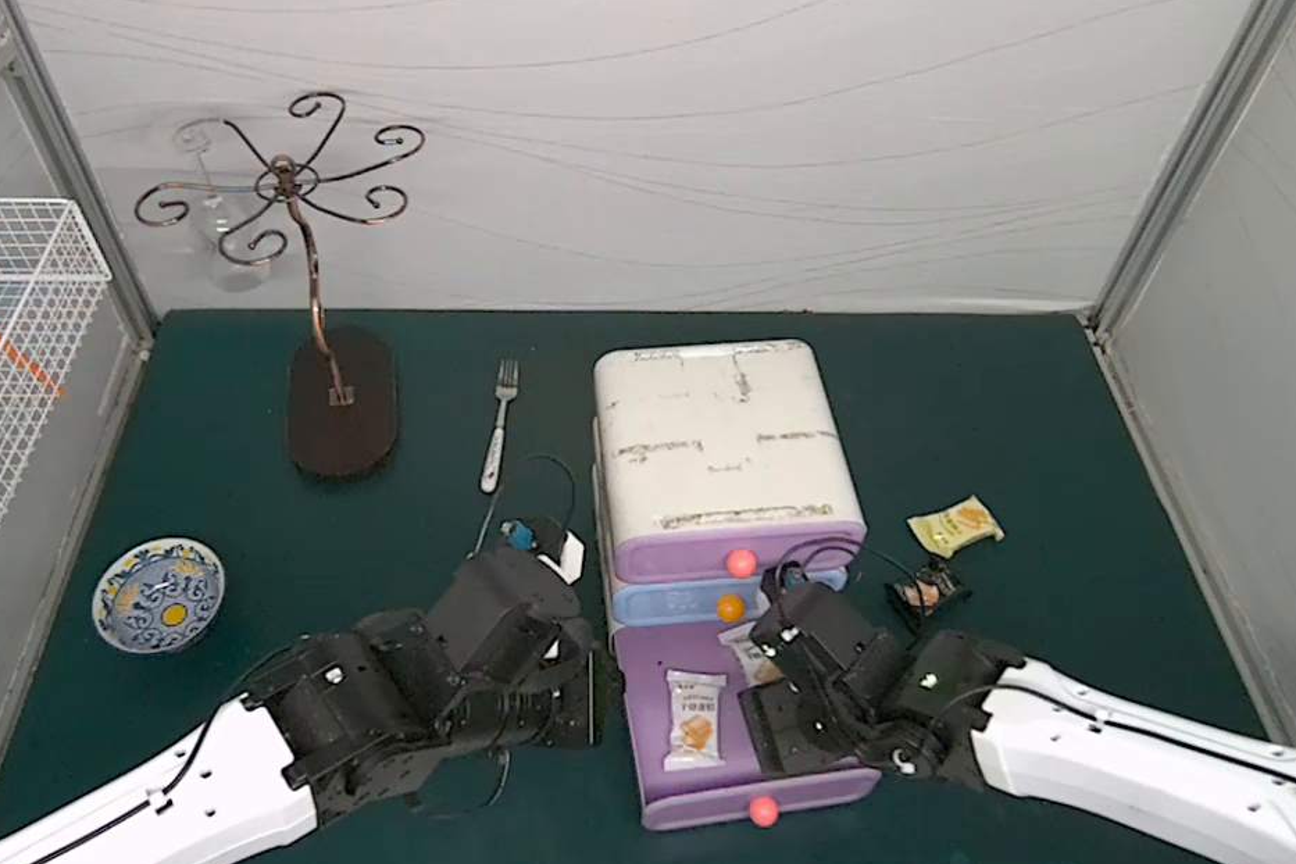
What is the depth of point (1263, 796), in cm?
47.4
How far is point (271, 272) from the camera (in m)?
1.06
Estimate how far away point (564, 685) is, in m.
0.65
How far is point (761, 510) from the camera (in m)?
0.79
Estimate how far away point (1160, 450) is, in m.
1.17
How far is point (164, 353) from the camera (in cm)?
119.9
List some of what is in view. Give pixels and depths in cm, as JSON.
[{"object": "gold cookie packet two", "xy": [946, 532], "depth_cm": 103.1}, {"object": "silver fork", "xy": [506, 384], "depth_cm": 116.2}, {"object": "black metal mug tree", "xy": [341, 396], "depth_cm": 112.9}, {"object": "blue yellow patterned bowl", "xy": [159, 595], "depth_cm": 97.5}]
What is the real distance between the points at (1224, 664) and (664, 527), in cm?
59.4
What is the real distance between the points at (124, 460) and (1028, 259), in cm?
105.7
